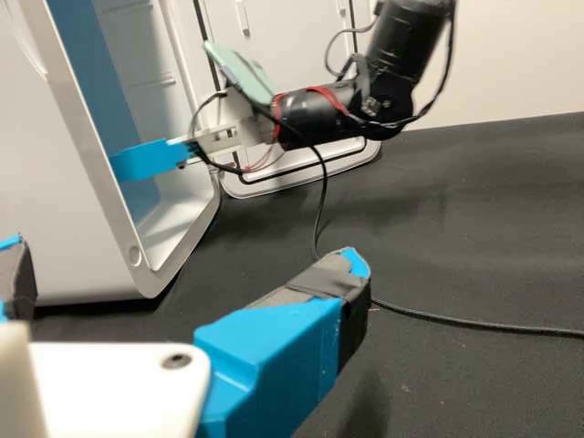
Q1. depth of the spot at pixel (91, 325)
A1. About 38.9 cm.

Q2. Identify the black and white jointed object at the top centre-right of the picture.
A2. It is a robot arm with a gripper on its end.

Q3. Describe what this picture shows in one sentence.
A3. A robot arm with a blue-tipped gripper reaches toward an open white, box-like appliance on a black surface, with another gripper's blue and grey fingers in the foreground.

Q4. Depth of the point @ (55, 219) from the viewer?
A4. About 33.8 cm.

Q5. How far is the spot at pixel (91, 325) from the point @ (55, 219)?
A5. About 11.2 cm.

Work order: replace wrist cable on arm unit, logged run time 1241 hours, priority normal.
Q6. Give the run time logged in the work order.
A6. 1241 hours

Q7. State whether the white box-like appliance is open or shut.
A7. It is open.

